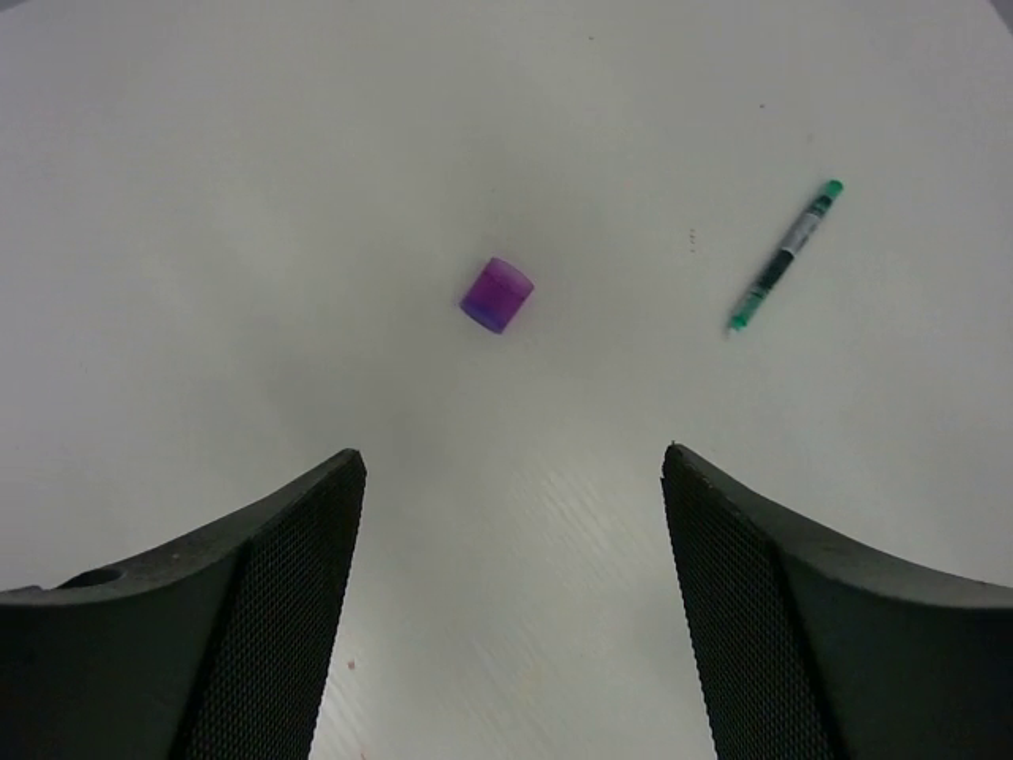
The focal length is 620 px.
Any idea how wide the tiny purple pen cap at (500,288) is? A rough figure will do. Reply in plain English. The width across the tiny purple pen cap at (500,288) works out to 1 inch.
